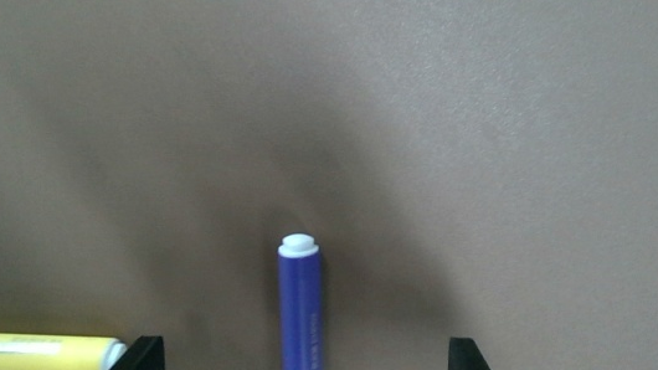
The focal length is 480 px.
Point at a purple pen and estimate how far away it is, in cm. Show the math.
Location: (303, 349)
Endpoints: (282, 347), (322, 346)
Apparent size = sqrt((322 - 282)^2 + (347 - 346)^2) = 40 px
True size ≈ 1.5 cm
Depth = focal length * true size / apparent size = 480 * 1.5 / 40 = 18.0 cm
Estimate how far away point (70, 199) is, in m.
0.191
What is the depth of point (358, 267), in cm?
18.7
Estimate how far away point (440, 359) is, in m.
0.189
